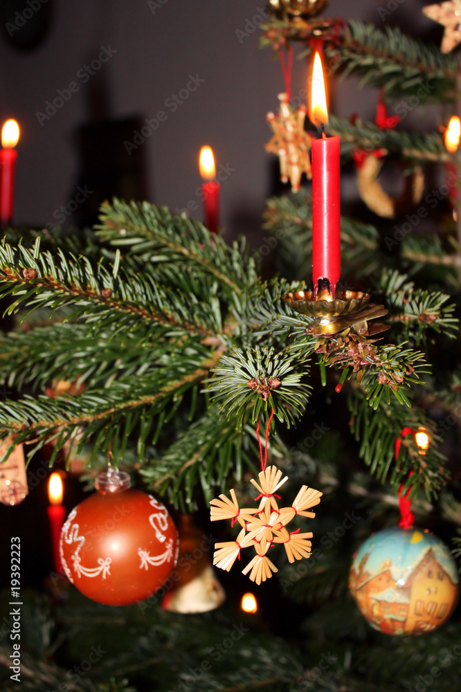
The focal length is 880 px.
**2 cm wide hole, the straw star ornament seen at (264, 525) pass or not
Write 1 for yes and 0 for no.**
0

**What's the actual width across the burning candle seen at (324, 189) in centimeters?**
I'd say 1 cm.

**What is the true length of the red hanging thread seen at (404, 499), not its size in pixels in centimeters?**
Best guess, 6 cm.

**Determine whether the red bauble is narrower than 4 cm. Write 1 for yes and 0 for no.**
0

**What's the depth to the candle clip on branch seen at (337, 311) in centimeters?**
Looks like 38 cm.

**Along whichever side is longest, how long is the burning candle seen at (324, 189) in centimeters?**
Around 11 cm, longest side.

